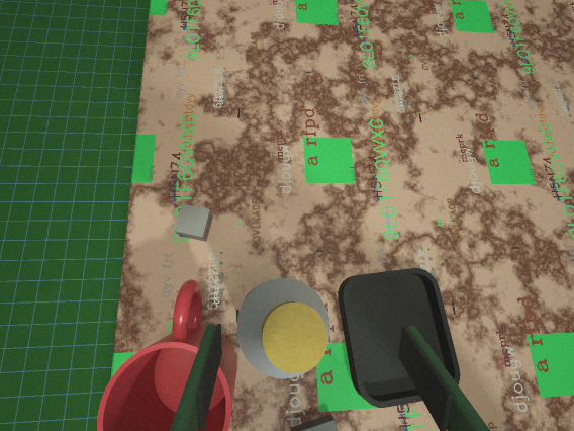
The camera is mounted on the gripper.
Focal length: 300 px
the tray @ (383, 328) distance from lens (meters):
0.281
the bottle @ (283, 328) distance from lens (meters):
0.137
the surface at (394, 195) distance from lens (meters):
0.319
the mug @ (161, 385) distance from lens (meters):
0.245
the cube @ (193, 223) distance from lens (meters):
0.260
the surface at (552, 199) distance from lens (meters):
0.342
